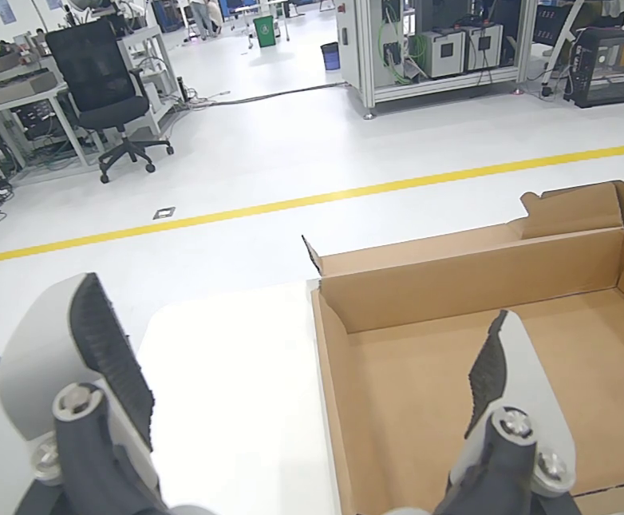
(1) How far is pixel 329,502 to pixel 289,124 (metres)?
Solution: 3.157
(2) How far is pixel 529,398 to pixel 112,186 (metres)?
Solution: 3.117
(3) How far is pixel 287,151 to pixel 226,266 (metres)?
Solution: 1.266
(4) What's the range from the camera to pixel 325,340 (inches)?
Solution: 12.1
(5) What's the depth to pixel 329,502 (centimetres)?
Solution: 27.6
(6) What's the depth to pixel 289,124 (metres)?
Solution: 3.167
